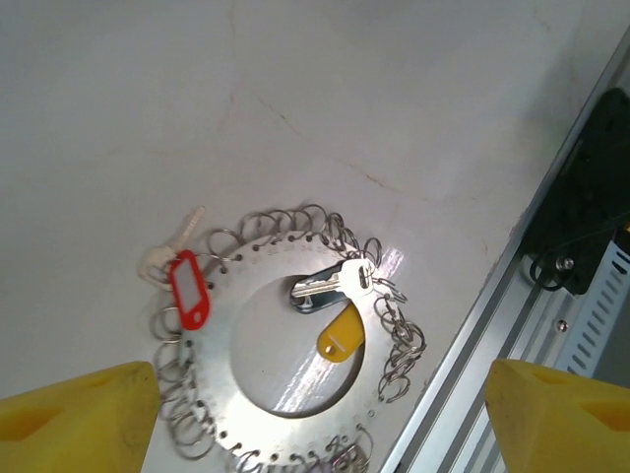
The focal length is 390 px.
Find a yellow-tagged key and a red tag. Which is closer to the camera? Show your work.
Yellow-tagged key: pixel (342, 337), depth ~ 25.1 cm
Red tag: pixel (187, 280), depth ~ 21.3 cm
Comparison: 21.3 < 25.1
Closer to the camera: red tag
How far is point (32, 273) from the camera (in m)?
0.202
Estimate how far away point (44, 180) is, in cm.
20.9
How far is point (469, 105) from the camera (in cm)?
31.1
